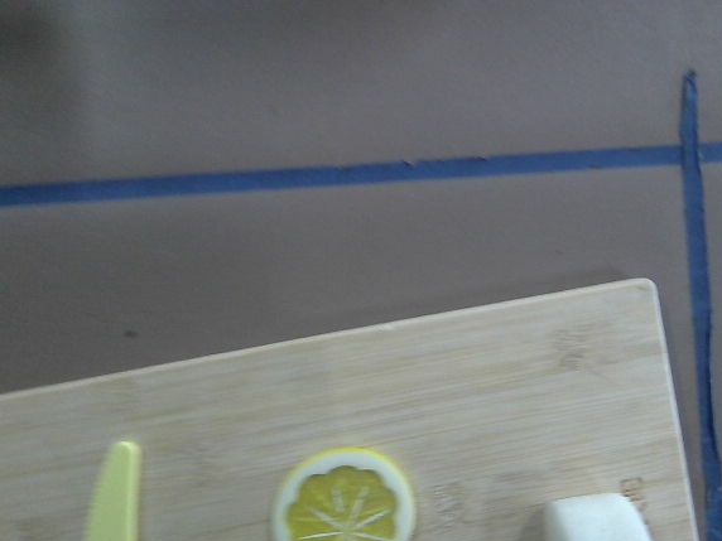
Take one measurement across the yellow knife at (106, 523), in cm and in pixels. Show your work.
Real span ≈ 2.0 cm
Endpoints: (87, 523), (137, 523)
Span in pixels = 137 - 87 = 50 px
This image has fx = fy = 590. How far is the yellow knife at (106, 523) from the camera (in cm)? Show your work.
Distance from the camera = focal length × real span / span in pixels = 590 × 2.0 / 50 = 23.6 cm
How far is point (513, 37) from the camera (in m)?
0.278
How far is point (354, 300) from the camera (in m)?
0.268
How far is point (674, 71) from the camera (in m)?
0.282
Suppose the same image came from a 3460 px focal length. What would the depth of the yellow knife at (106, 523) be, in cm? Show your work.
Distance from the camera = focal length × real span / span in pixels = 3460 × 2.0 / 50 = 138.4 cm
